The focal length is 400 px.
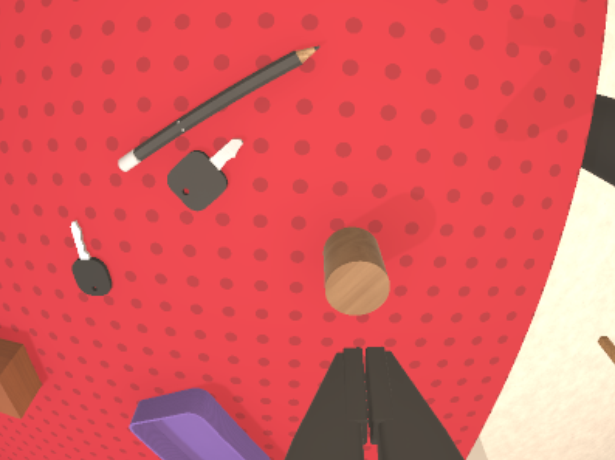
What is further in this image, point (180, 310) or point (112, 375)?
point (112, 375)

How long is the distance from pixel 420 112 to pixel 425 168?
3.0 centimetres

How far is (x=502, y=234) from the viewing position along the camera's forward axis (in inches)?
8.69

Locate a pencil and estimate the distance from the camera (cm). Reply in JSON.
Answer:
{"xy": [216, 106], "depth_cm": 18.5}

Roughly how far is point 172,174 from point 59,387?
240 millimetres

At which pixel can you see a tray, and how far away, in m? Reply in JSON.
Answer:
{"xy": [200, 443], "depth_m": 0.307}

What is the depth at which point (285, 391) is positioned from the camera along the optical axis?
0.277m

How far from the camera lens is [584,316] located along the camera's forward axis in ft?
4.567

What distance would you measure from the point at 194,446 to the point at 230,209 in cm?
22.9

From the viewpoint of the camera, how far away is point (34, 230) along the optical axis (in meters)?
0.224

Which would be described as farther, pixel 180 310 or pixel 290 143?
pixel 180 310

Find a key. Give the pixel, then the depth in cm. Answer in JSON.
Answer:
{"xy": [202, 175], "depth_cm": 20.5}

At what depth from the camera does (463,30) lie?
0.565 feet

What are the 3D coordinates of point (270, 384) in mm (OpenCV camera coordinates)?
(-28, 111, 274)

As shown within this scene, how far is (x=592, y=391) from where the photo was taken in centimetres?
161.9

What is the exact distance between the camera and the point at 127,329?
0.839ft

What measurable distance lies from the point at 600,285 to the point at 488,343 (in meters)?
1.514

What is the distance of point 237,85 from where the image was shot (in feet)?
0.594

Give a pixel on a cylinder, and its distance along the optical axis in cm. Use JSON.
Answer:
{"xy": [355, 271], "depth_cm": 18.8}

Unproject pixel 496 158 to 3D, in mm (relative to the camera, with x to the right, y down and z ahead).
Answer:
(103, -39, 201)
